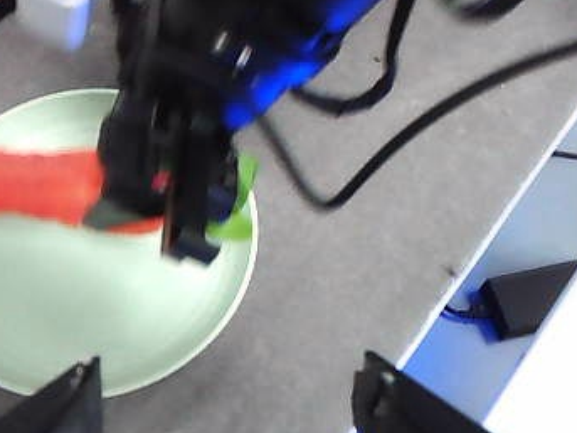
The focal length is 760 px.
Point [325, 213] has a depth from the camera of 47.9 centimetres.
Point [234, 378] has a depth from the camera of 42.8 centimetres.
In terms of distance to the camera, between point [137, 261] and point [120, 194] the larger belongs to point [137, 261].
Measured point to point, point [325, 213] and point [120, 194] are 19.1 centimetres apart.
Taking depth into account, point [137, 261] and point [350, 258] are 12.9 centimetres apart.
